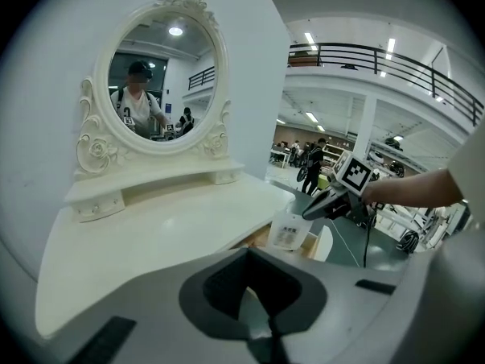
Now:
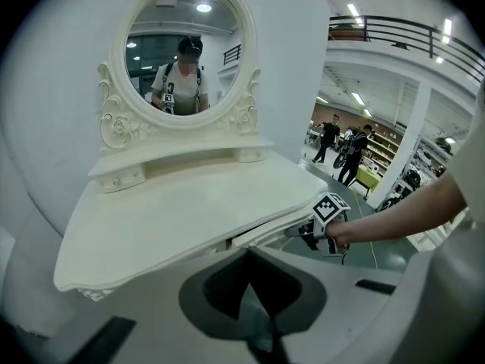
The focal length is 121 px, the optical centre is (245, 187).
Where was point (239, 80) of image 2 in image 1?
[212, 109]
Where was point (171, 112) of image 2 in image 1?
[147, 137]
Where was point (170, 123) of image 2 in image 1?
[148, 148]
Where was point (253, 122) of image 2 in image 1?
[225, 147]
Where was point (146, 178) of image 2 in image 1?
[126, 205]
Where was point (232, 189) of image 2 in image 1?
[214, 210]
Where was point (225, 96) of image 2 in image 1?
[200, 124]
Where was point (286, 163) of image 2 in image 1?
[256, 182]
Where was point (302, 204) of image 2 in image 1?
[276, 215]
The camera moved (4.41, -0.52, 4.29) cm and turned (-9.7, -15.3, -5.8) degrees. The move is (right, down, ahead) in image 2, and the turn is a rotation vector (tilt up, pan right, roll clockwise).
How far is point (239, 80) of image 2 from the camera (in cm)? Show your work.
In image 1: (212, 109)
Lens distortion: too large to triangulate
Estimated depth ≈ 42.3 cm
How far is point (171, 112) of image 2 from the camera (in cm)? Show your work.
In image 1: (147, 137)
Lens distortion: too large to triangulate
Estimated depth ≈ 37.8 cm
